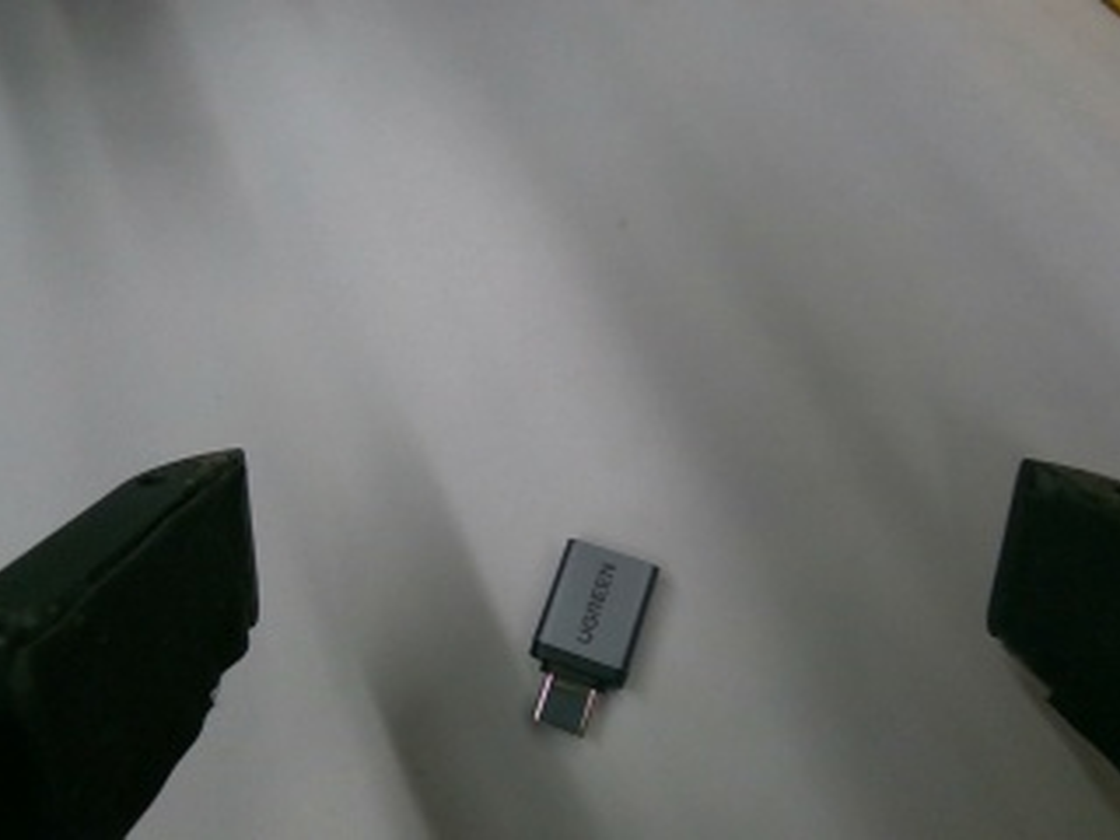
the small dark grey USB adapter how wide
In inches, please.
About 0.6 in
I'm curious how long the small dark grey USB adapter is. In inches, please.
About 1.0 in
